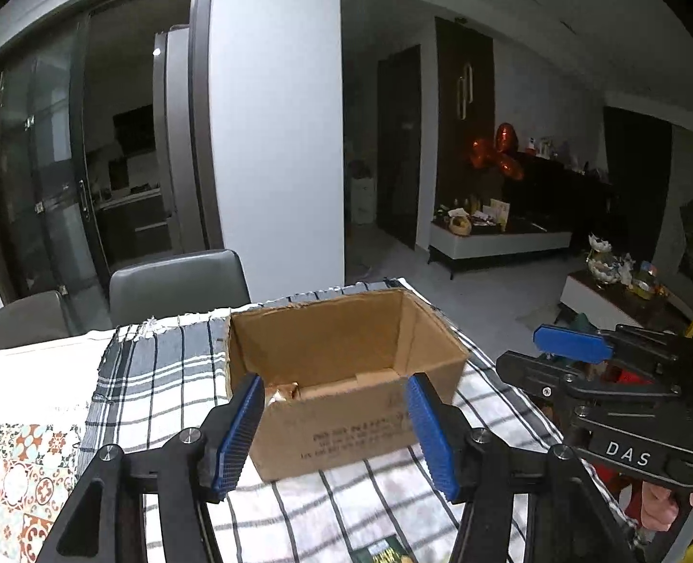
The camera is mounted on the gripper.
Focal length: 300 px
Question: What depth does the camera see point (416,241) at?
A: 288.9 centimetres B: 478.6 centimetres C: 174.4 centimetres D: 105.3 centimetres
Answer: A

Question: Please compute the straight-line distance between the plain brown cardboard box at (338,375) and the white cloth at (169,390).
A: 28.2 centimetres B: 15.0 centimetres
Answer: A

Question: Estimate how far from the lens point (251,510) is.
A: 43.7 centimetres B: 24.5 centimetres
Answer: B

